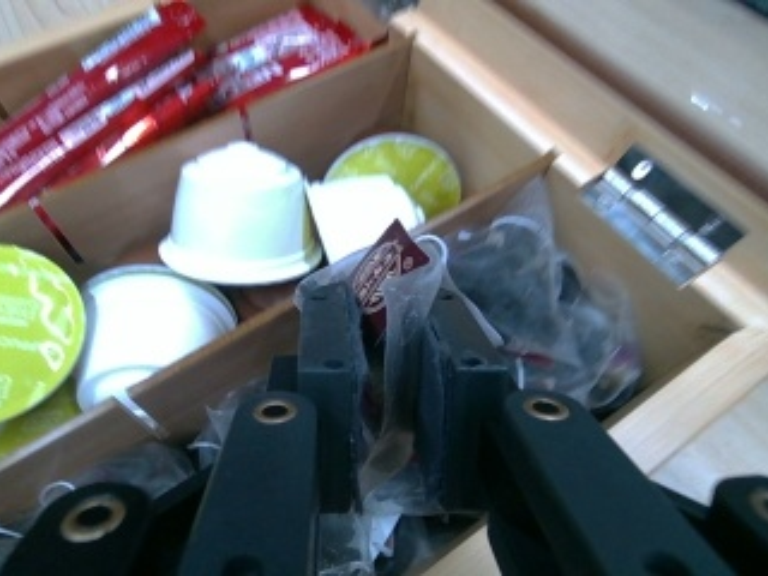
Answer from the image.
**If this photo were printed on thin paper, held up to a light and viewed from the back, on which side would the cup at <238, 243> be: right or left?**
right

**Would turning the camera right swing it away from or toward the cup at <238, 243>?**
away from

